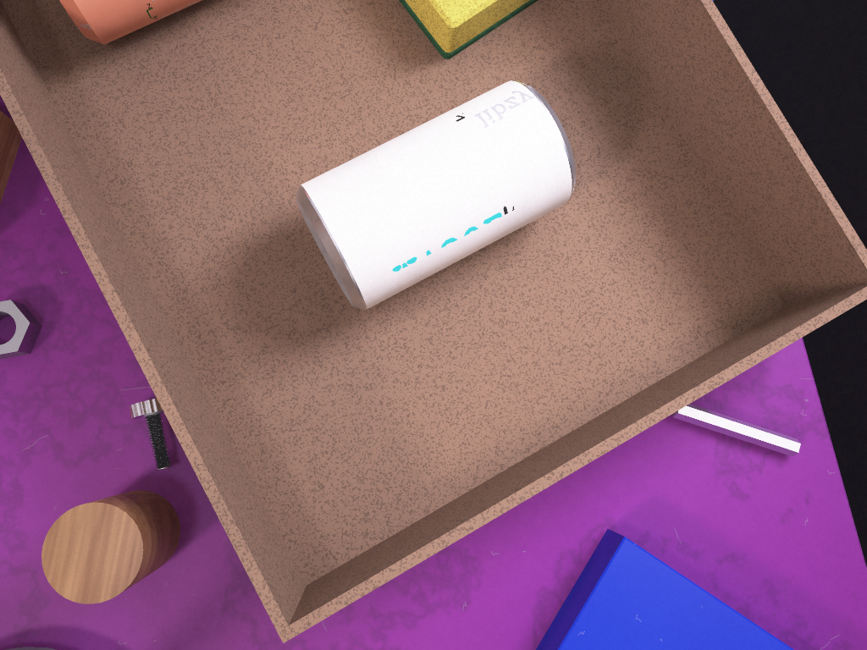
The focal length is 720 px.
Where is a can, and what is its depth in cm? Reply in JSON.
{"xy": [439, 192], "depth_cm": 32.0}
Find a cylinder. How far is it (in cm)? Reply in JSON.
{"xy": [109, 545], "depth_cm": 30.0}
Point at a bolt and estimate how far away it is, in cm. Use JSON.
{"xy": [154, 429], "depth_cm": 35.0}
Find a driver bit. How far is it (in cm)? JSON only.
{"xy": [738, 429], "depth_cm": 37.6}
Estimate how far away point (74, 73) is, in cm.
38.1
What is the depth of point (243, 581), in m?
0.356
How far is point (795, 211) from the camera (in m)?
0.347
